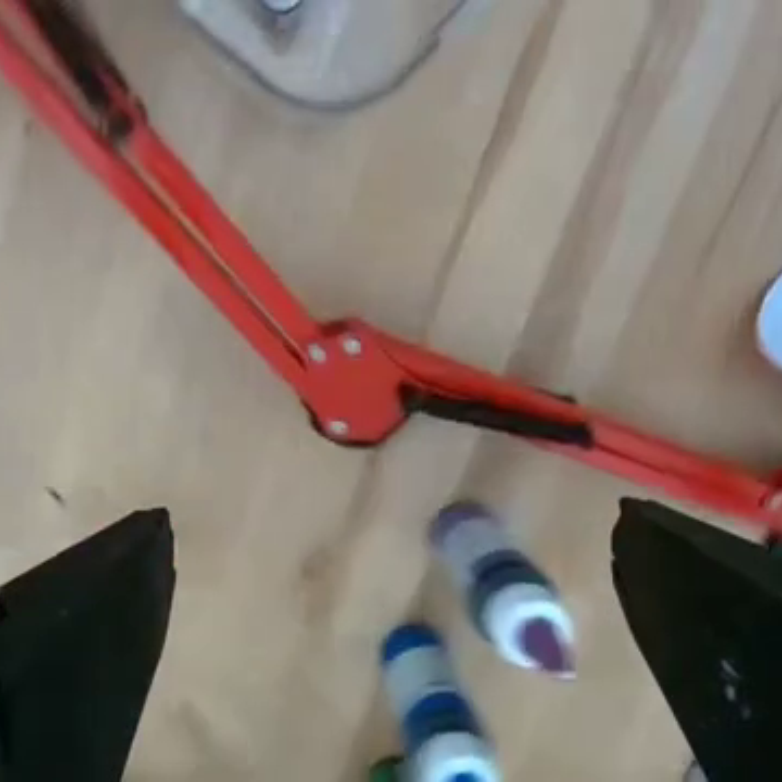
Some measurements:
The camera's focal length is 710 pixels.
- What width must the gripper clear to close on the bottle at x=522, y=617 (m)? Tell me briefly.
- Just about 0.031m.
- Quick one: depth of the bottle at x=522, y=617 (m)? Tell me briefly.
- 0.254m or so.
